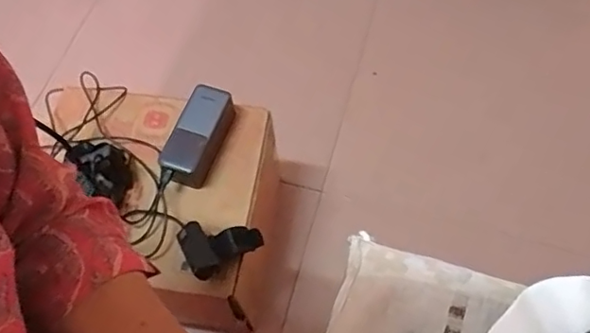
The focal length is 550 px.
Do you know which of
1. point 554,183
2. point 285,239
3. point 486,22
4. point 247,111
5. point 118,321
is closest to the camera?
point 118,321

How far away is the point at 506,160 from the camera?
167.3 cm

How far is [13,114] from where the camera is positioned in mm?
340

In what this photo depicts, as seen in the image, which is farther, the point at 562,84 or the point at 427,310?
the point at 562,84

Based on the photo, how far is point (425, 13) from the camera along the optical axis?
1.736 meters

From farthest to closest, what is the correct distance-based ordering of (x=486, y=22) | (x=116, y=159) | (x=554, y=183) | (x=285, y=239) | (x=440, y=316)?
(x=486, y=22), (x=554, y=183), (x=285, y=239), (x=116, y=159), (x=440, y=316)

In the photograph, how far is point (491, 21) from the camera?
66.83 inches

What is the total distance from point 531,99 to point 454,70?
0.816 ft

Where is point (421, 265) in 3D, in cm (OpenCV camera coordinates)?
(9.1, 7.1, 39.2)

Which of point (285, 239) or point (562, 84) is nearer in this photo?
point (285, 239)

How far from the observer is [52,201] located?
0.355 m

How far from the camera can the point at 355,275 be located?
0.386 metres

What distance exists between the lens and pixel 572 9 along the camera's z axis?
1.525 m

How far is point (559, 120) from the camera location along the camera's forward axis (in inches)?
61.72

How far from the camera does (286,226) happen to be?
953 mm

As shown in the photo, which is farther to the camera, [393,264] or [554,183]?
[554,183]

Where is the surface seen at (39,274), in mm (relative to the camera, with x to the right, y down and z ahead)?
(-165, 70, 353)

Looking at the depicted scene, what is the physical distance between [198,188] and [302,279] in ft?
0.896

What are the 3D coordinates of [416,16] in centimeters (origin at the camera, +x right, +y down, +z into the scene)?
(38.9, -48.0, 175.2)

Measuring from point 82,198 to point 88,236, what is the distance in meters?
0.032

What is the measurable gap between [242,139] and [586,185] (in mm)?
1102

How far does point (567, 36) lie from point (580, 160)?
13.75 inches

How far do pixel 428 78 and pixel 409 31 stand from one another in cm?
16.3
